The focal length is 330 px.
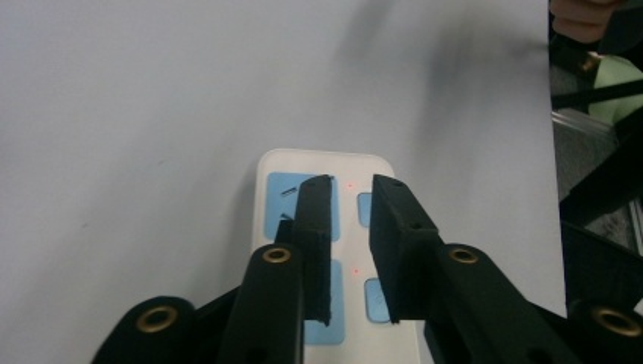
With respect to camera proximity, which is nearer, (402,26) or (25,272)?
(25,272)

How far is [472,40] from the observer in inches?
11.01

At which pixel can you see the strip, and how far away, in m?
[322,163], 0.166 m

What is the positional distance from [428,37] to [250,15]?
144 millimetres

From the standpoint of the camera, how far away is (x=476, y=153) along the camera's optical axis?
0.734 ft

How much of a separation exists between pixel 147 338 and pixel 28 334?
134mm

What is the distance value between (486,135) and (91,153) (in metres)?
0.250

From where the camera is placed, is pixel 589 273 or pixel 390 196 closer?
pixel 390 196

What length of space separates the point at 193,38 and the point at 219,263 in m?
0.161

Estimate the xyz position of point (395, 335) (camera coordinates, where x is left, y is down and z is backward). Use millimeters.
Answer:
(-30, 63, -135)

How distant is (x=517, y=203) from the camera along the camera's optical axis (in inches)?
8.30

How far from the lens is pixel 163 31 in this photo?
0.229 m

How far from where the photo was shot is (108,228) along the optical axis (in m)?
0.164

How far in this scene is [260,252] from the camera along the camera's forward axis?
0.240 ft

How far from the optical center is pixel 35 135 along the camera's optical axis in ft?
0.590

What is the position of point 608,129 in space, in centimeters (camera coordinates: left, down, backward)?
(-100.4, -18.4, -114.2)

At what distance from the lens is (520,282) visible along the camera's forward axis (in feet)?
0.612

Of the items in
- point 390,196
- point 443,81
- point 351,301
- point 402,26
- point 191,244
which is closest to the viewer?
point 390,196
